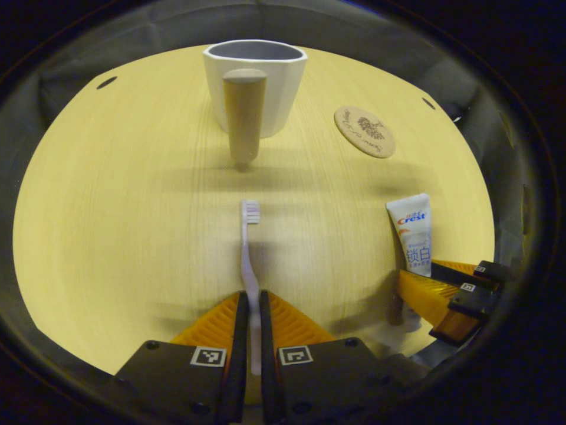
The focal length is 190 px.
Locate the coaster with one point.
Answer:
(364, 131)

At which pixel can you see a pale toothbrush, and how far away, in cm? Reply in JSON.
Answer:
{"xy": [250, 282], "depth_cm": 12.7}

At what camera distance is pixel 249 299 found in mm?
121

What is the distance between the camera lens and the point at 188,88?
164mm

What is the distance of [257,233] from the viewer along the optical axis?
0.465 feet

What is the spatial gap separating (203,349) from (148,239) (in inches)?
4.22

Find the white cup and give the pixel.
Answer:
(275, 82)

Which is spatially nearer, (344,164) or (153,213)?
(153,213)

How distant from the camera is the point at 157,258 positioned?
0.119 meters

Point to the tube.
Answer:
(413,234)

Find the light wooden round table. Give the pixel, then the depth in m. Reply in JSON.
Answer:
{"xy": [117, 224], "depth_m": 0.116}

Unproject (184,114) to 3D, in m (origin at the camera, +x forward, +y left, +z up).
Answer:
(0.153, 0.097, 0.119)

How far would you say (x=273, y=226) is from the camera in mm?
145

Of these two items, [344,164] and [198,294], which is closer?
[198,294]

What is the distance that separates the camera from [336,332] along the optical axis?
13.7 centimetres

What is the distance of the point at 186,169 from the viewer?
14.1cm

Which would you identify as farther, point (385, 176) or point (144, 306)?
point (385, 176)

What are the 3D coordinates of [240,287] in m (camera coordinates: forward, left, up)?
(0.129, 0.030, -0.065)

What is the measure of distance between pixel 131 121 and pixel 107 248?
0.533 ft

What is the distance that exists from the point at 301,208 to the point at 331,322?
0.389 feet

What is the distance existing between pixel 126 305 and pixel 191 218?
0.366 feet

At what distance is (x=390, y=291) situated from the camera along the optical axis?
15.8 cm
